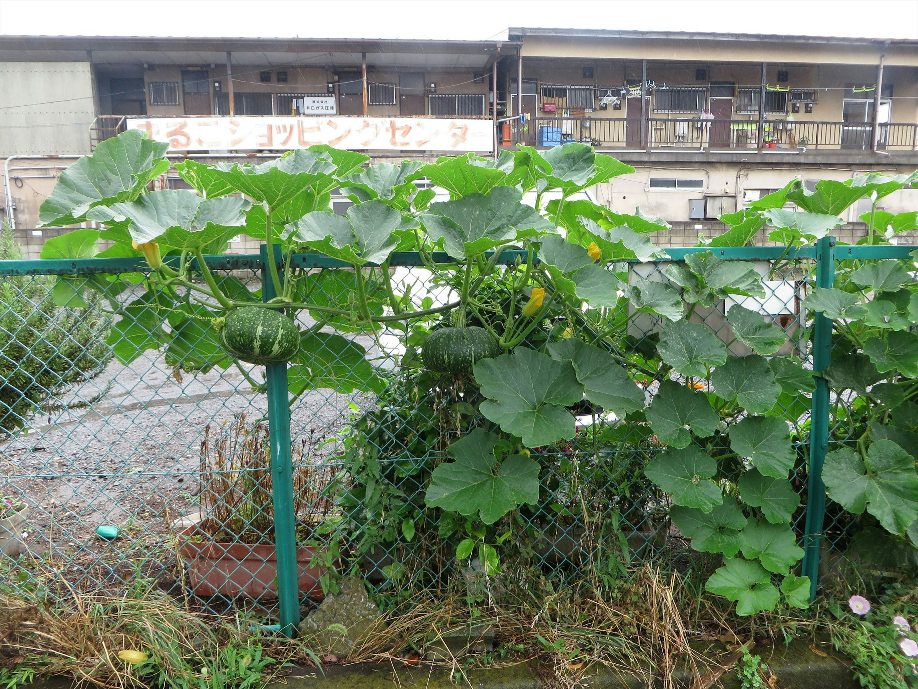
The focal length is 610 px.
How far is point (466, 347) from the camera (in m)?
1.710
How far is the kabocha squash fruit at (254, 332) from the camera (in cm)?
160.6
